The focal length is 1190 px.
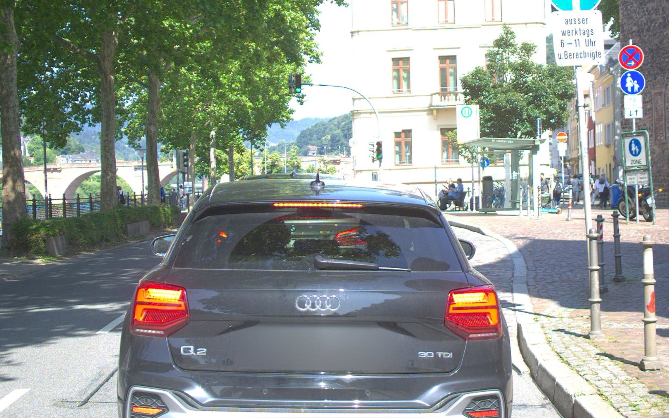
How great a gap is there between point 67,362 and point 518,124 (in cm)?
3455

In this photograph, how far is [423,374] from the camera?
4879 millimetres

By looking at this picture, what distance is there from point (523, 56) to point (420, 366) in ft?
131

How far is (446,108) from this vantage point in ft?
223

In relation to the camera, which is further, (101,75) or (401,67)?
(401,67)

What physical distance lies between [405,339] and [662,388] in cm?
322

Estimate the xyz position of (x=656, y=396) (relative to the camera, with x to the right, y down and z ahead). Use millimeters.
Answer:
(1990, 1171, 7321)

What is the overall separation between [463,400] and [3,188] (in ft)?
92.0

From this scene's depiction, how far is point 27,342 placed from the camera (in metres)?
11.6

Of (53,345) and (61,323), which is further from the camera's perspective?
(61,323)

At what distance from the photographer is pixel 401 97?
68.9 meters

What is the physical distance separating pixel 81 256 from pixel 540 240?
10409 mm

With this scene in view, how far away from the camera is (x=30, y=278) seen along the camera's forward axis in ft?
69.1

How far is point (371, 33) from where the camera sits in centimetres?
6905

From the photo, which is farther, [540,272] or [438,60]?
[438,60]

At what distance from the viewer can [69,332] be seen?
12.1 metres

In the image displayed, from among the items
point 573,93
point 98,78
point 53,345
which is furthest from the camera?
point 573,93

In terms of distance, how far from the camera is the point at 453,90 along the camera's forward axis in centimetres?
6880

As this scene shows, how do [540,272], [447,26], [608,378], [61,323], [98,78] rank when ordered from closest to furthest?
1. [608,378]
2. [61,323]
3. [540,272]
4. [98,78]
5. [447,26]

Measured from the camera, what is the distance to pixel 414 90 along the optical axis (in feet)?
227

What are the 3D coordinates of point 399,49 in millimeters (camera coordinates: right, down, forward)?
(3872, -8878, 68882)

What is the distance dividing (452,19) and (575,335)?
60.0 meters

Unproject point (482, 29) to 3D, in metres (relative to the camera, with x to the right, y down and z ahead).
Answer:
(8.56, -9.94, 68.26)
